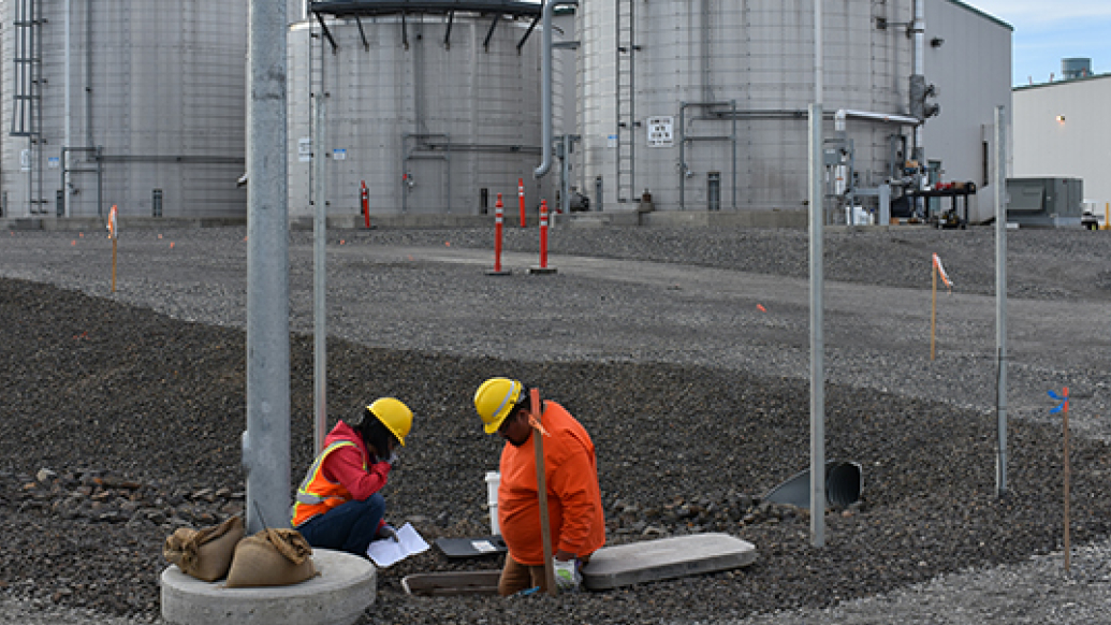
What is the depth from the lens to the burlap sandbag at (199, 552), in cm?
531.6
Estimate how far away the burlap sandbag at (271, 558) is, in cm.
523.8
